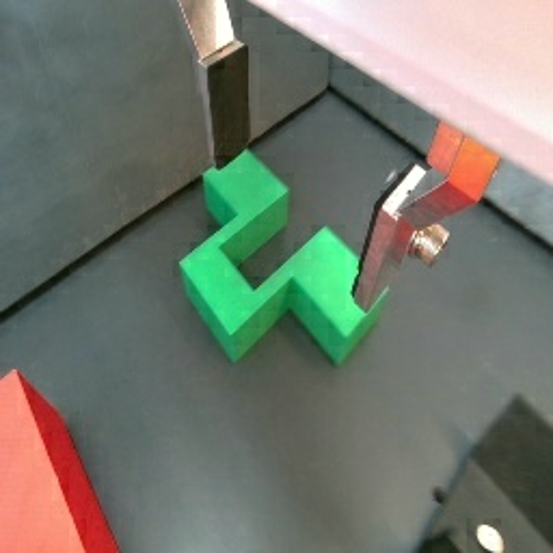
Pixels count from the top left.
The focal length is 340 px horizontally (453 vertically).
How far is the surface at [281, 35] away from the surface at [191, 428]?
Options: 30.9 cm | 67.4 cm | 45.6 cm
30.9 cm
In this image, is the surface at [549, 314] over 15 cm away from the camera?
Options: Yes | No
Yes
Range to the surface at [24, 234]?
Options: 95.0 cm | 49.0 cm | 25.3 cm
25.3 cm
